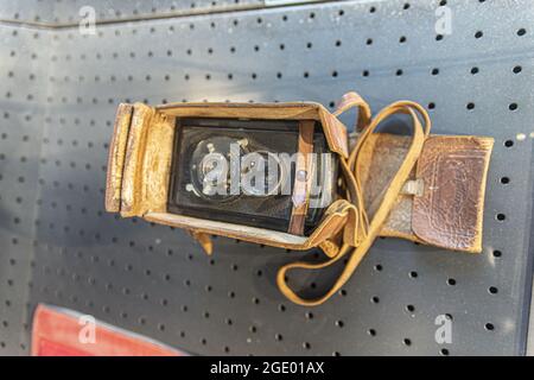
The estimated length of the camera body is 13.3 centimetres.
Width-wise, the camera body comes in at 8.6 centimetres.
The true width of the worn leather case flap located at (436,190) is 9.8 centimetres.
